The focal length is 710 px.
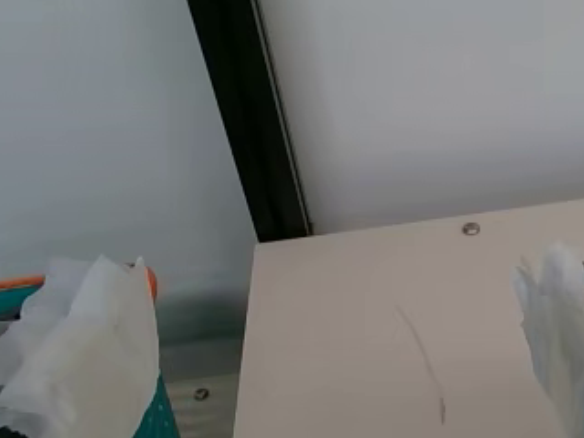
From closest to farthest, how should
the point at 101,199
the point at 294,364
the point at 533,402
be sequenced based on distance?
the point at 533,402
the point at 294,364
the point at 101,199

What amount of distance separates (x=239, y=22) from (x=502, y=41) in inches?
7.69

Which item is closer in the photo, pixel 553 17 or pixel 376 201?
pixel 553 17

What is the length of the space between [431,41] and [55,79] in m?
0.280

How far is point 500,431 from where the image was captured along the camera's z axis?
391mm

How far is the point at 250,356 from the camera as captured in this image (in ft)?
1.581

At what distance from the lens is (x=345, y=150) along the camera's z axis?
592 millimetres

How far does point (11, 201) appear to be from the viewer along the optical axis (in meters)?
0.636

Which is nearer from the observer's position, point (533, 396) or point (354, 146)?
point (533, 396)

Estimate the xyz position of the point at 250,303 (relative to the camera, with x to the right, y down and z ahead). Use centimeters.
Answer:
(-2.9, 6.2, 52.3)

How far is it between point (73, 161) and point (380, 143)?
0.814 feet

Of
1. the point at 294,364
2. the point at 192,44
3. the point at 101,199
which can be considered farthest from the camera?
the point at 101,199

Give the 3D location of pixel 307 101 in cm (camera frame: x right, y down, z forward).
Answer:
(1.4, -9.1, 56.8)

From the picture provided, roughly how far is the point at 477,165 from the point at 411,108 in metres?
0.078

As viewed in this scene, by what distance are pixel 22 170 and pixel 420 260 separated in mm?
332

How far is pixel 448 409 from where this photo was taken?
0.412 metres

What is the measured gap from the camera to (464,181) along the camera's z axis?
602 mm

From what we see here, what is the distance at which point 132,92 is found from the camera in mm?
568

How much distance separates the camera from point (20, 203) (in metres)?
0.637

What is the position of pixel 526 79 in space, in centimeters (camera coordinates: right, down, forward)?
(18.2, -10.8, 54.3)

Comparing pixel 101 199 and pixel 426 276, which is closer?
pixel 426 276

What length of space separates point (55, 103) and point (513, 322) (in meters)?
0.379

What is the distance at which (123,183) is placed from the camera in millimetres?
621
